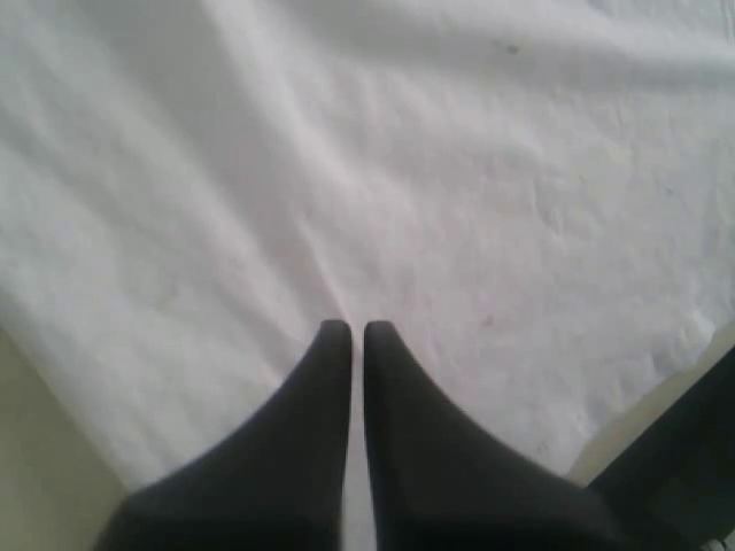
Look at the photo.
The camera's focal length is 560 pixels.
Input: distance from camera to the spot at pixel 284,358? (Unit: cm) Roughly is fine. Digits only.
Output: 20
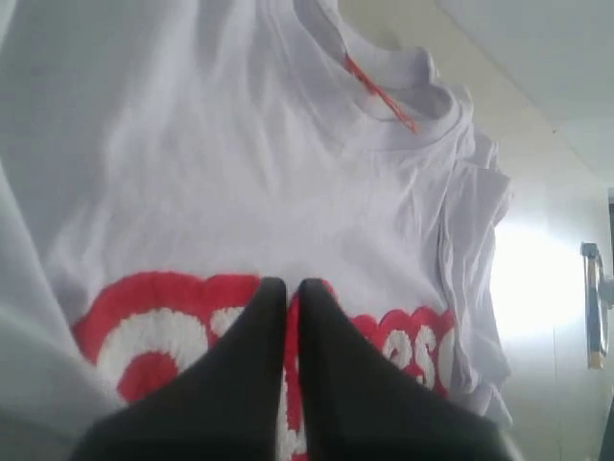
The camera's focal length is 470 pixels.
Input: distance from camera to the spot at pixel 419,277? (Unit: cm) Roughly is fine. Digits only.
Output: 31
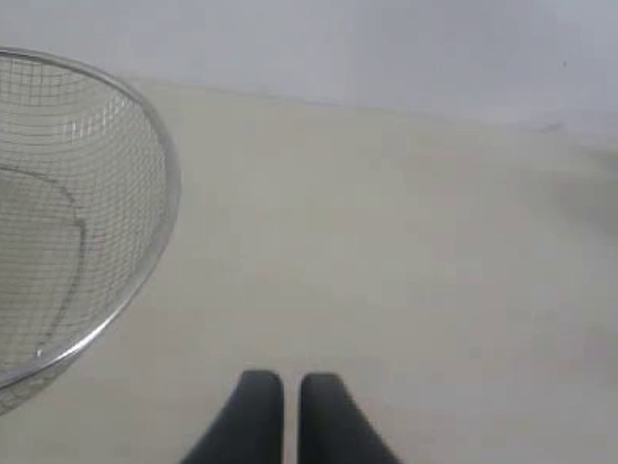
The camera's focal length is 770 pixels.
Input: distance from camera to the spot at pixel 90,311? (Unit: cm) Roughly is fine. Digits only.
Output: 41
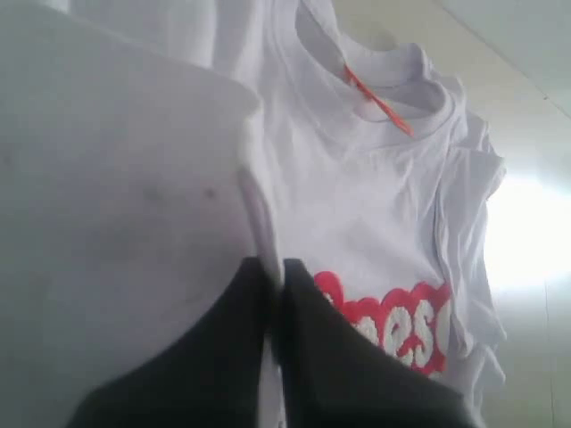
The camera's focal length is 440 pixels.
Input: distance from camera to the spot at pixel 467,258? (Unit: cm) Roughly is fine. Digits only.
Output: 38
